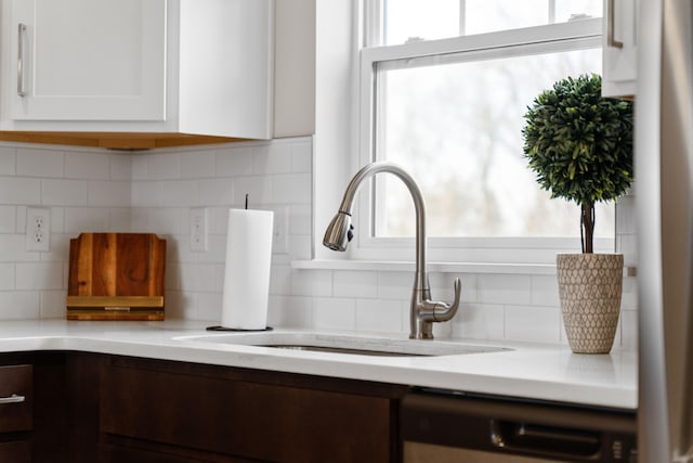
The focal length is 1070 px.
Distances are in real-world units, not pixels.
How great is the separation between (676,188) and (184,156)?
7.94ft

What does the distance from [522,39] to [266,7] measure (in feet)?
2.58

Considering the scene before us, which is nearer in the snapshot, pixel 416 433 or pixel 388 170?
pixel 416 433

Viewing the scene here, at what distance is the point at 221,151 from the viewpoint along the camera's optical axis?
3.19m

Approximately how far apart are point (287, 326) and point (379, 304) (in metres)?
0.31

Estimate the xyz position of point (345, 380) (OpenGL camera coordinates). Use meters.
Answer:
(0.00, -0.28, -2.00)

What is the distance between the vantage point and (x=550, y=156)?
7.07ft

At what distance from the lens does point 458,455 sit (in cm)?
180

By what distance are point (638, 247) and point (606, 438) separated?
65 cm

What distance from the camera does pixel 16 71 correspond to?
9.55 feet

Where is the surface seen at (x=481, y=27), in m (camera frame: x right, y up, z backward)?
(0.36, 0.54, -2.83)

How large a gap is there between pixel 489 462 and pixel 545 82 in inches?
48.4

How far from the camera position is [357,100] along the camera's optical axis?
3055mm

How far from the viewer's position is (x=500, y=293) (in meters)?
2.55

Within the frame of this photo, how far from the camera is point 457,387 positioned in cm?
181

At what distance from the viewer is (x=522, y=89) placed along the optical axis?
2.72 meters

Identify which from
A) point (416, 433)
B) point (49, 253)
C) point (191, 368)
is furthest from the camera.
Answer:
point (49, 253)

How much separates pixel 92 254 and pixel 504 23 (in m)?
1.39

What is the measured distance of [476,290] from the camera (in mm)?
2594

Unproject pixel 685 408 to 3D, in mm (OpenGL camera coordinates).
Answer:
(337, -175, -1060)

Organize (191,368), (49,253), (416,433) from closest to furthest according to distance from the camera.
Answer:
(416,433)
(191,368)
(49,253)

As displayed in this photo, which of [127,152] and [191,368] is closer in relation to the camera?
[191,368]

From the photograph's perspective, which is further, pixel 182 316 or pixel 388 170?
pixel 182 316
